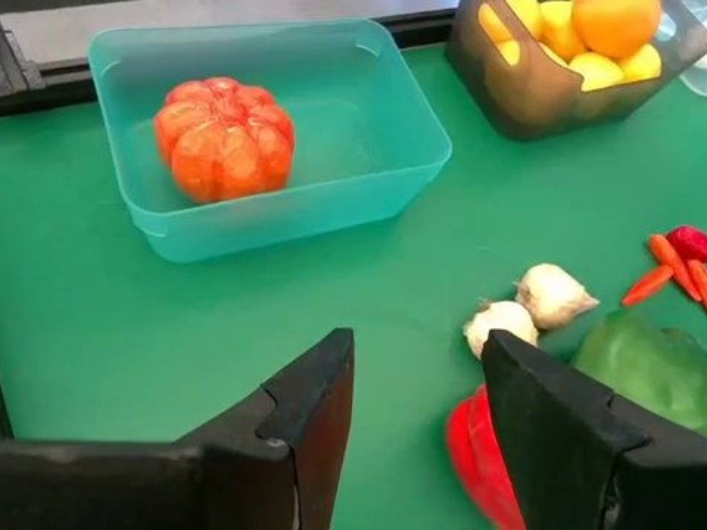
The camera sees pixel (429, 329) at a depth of 30.2 cm.
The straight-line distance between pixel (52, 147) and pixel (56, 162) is 1.2 cm.
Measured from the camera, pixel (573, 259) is 35.6 cm away.
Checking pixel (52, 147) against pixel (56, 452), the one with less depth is pixel (56, 452).
